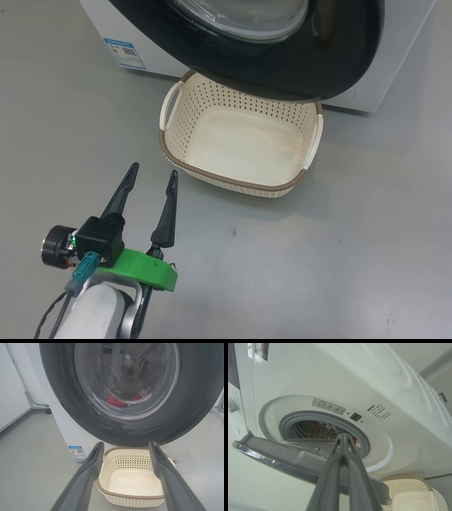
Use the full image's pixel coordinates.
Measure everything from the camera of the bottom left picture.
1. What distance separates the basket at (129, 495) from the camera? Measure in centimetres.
33.3 centimetres
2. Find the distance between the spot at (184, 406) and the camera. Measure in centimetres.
33.9 centimetres
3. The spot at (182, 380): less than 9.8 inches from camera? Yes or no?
no
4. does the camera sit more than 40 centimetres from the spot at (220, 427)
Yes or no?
yes
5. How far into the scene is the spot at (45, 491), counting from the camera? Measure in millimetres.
526 millimetres
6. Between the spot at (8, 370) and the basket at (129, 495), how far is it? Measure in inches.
47.2 inches
